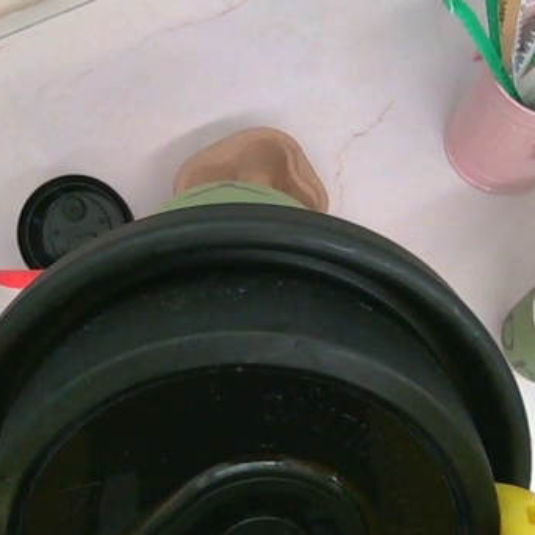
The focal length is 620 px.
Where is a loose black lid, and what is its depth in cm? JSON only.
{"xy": [71, 221], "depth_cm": 49.1}
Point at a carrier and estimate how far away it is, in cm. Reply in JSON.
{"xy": [258, 166], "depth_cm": 48.7}
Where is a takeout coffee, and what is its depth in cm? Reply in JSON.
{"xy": [235, 459], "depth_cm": 7.6}
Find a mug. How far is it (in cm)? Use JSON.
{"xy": [509, 130], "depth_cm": 42.0}
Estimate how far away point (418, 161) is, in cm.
51.1
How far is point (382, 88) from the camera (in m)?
0.530
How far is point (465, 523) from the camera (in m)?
0.080
